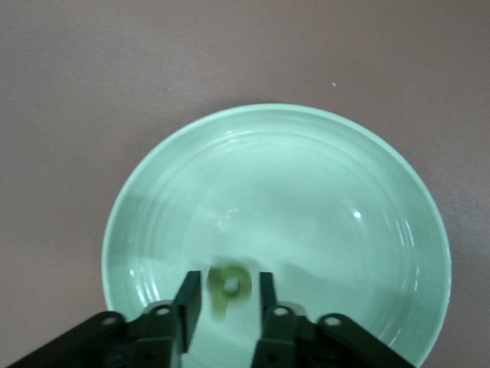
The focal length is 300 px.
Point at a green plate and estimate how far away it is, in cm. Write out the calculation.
Position in the image: (338, 191)
Endpoints: (104, 235), (446, 235)
Apparent span = 446 - 104 = 342 px
True span ≈ 19.2 cm
Depth = focal length · true span / apparent span = 300 · 19.2 / 342 = 16.8 cm
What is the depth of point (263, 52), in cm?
17.8
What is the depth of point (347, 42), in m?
0.174
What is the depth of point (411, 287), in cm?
17.6
